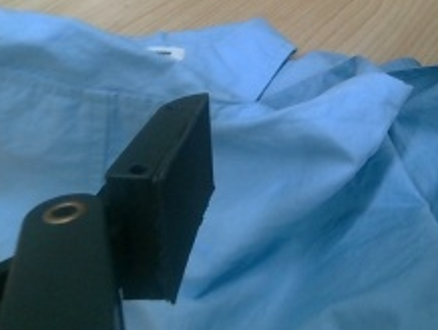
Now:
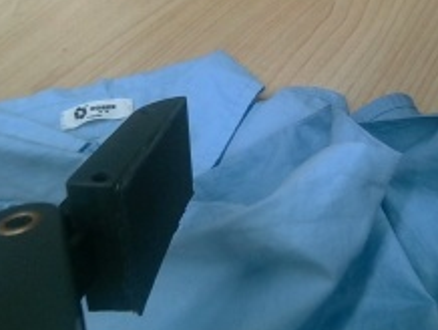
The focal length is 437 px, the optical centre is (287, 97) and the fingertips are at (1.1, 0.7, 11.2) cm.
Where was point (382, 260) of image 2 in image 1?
[389, 175]
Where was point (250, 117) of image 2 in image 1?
[284, 70]
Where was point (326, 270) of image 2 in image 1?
[351, 156]
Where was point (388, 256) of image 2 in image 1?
[394, 173]
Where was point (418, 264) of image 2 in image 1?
[417, 181]
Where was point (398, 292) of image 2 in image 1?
[400, 197]
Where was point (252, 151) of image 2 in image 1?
[286, 92]
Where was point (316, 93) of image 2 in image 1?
[340, 57]
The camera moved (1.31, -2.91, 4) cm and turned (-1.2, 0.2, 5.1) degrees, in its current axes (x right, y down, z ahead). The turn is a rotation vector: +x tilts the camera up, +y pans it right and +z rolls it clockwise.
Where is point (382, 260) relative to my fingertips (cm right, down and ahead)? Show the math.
In image 1: (389, 175)
Lens distortion: small
With the camera's turn undone = (389, 175) rotated by (1.2, -0.2, -5.1) degrees = (393, 156)
Parallax in y = 156 - 260 = -104 px
Pixels from centre = 156 - 97 = 59 px
Depth = (focal length · move down - pixels from centre · move ahead) / parallax = (437 · (-2.91) - 59 · 4) / (-104) = (-1271.67 - 236) / (-104) = -1507.67 / (-104) = 14.5 cm
Right of the camera = (x - centre x) · depth / focal length = (382 - 287) · 14.5 / 437 = 3.2 cm
Down from the camera = (y - centre y) · depth / focal length = (260 - 97) · 14.5 / 437 = 5.4 cm
Offset = (right, down, depth) - fingertips = (3.2, 5.4, 14.5) - (1.1, 0.7, 11.2) = (2.1, 4.7, 3.3) cm
Is that point where the fingertips would close? no
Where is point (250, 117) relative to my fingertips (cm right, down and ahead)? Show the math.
In image 1: (284, 70)
Lens distortion: small
With the camera's turn undone = (284, 70) rotated by (1.2, -0.2, -5.1) degrees = (280, 61)
Parallax in y = 61 - 117 = -56 px
Pixels from centre = 61 - 97 = -36 px
Depth = (focal length · move down - pixels from centre · move ahead) / parallax = (437 · (-2.91) - (-36) · 4) / (-56) = (-1271.67 - (-144)) / (-56) = -1127.67 / (-56) = 20.1 cm
Right of the camera = (x - centre x) · depth / focal length = (250 - 287) · 20.1 / 437 = -1.7 cm
Down from the camera = (y - centre y) · depth / focal length = (117 - 97) · 20.1 / 437 = 0.9 cm
Offset = (right, down, depth) - fingertips = (-1.7, 0.9, 20.1) - (1.1, 0.7, 11.2) = (-2.8, 0.2, 8.9) cm
Is that point where the fingertips would close? no
